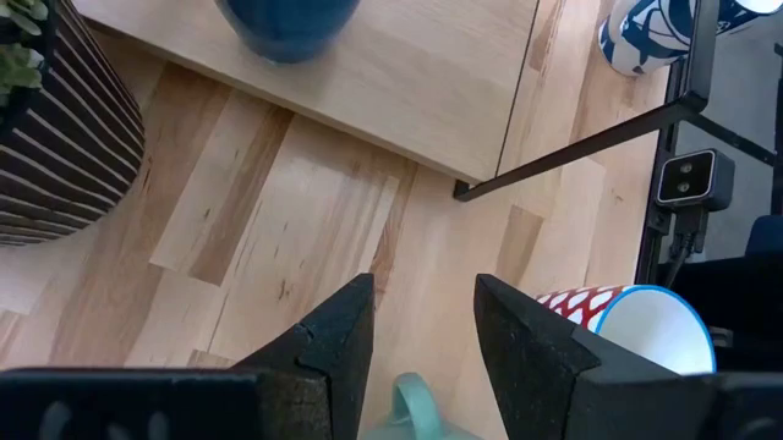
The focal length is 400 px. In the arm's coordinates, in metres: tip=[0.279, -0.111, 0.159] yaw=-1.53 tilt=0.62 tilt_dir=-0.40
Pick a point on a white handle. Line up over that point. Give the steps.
White handle: at (616, 17)
Spot straight below the gripper: (337, 301)
Error right in the image ≈ 0.236 m
Error up in the image ≈ 0.250 m
Image right, in the arm's axes = (cos(yaw), sin(yaw)) = (cos(-1.53), sin(-1.53)) = (0.041, -0.999)
Image up, in the arm's axes = (-sin(yaw), cos(yaw)) = (0.999, 0.041)
Move = error right · image right + error up · image up = 0.236 · (0.041, -0.999) + 0.250 · (0.999, 0.041) = (0.259, -0.226) m
Goal = tip + move = (0.279, -0.111) + (0.259, -0.226) = (0.538, -0.337) m
Length of the move = √(0.259² + (-0.226)²) = 0.344 m
Lined up before the move (within 0.02 m)? 0.344 ≥ 0.02, so no
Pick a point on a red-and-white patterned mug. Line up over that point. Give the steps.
Red-and-white patterned mug: at (640, 315)
Spot straight below the gripper: (337, 301)
Error right in the image ≈ 0.170 m
Error up in the image ≈ -0.009 m
Image right, in the arm's axes = (cos(yaw), sin(yaw)) = (cos(-1.53), sin(-1.53)) = (0.041, -0.999)
Image up, in the arm's axes = (-sin(yaw), cos(yaw)) = (0.999, 0.041)
Move = error right · image right + error up · image up = 0.170 · (0.041, -0.999) + (-0.009) · (0.999, 0.041) = (-0.002, -0.170) m
Goal = tip + move = (0.279, -0.111) + (-0.002, -0.170) = (0.277, -0.281) m
Length of the move = √((-0.002)² + (-0.170)²) = 0.170 m
Lined up before the move (within 0.02 m)? 0.170 ≥ 0.02, so no
